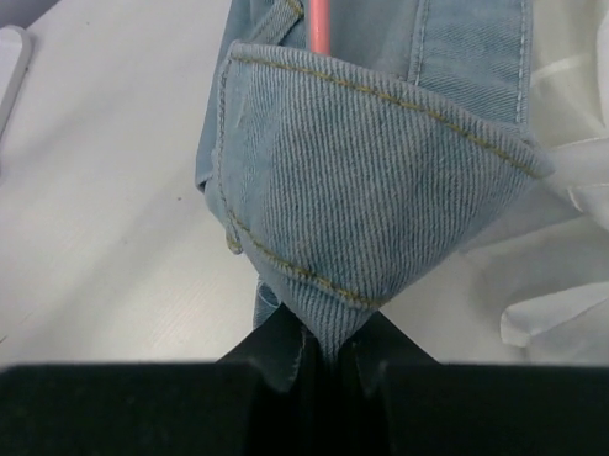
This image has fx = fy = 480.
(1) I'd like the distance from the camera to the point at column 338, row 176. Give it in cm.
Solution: 8.7
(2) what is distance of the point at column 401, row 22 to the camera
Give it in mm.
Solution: 186
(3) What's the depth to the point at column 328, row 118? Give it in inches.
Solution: 3.5
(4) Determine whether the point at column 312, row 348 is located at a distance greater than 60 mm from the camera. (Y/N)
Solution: Y.
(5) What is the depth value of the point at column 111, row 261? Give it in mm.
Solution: 539
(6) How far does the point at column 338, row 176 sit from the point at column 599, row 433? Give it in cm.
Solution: 6.3
